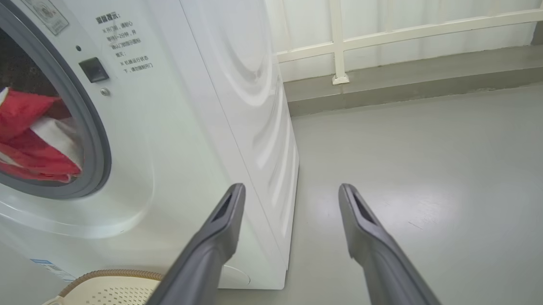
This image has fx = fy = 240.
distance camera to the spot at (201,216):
33.5 cm
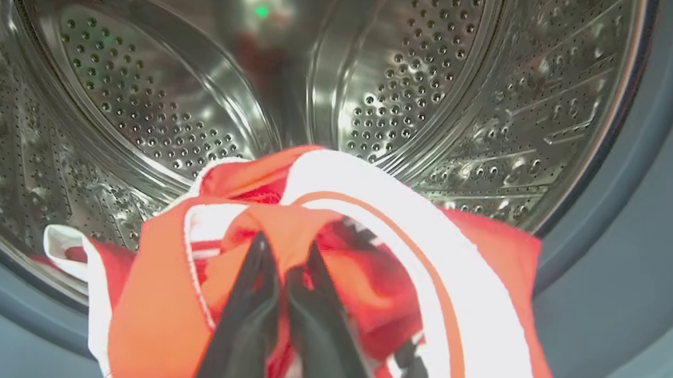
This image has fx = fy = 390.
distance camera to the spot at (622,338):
15.3 cm
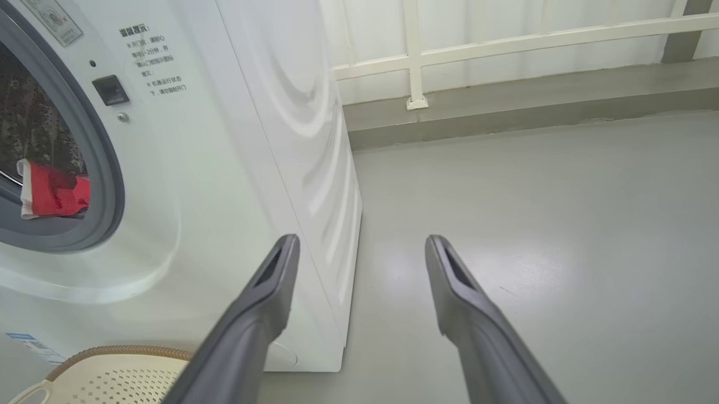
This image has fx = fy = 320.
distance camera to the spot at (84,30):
22.9 cm
